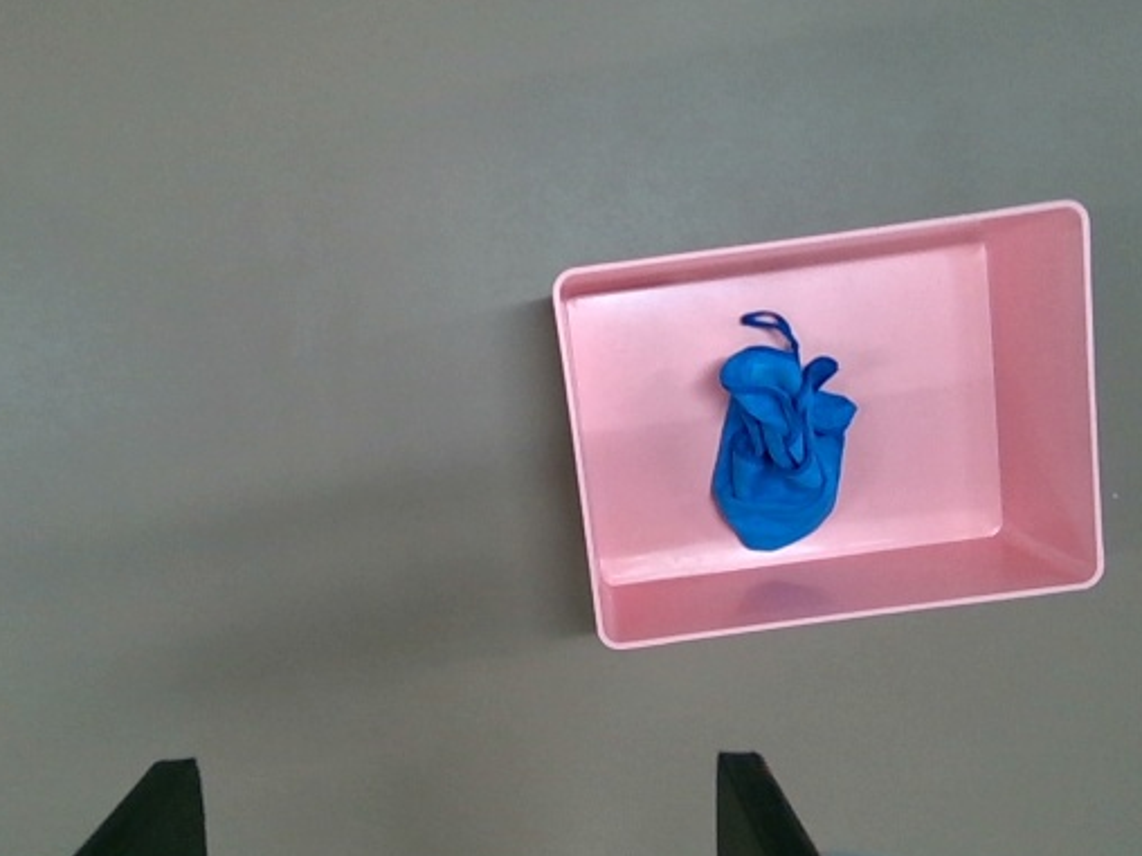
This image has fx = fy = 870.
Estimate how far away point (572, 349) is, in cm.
61.8
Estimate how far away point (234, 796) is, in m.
0.68
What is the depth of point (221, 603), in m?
0.66
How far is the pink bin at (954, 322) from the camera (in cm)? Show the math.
Actual size ≈ 33.1 cm
Edge pixels: (579, 460), (1094, 392)
Size in the image = √((1094 − 579)² + (460 − 392)²) = 519 px
Distance from the camera = focal length × actual size ÷ size in the image = 870 × 33.1 ÷ 519 = 55.5 cm
